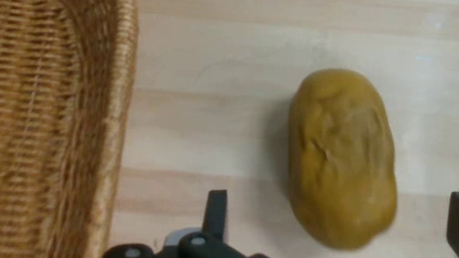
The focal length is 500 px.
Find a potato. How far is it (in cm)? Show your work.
Pixel: (341, 190)
Edges: (342, 70), (342, 248)
Size in the image = 248 - 70 = 178 px
Physical size ≈ 8.9 cm
Depth = focal length · physical size / size in the image = 500 · 8.9 / 178 = 25.0 cm
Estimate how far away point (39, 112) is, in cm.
28.7
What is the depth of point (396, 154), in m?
0.295
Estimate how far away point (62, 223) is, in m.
0.269
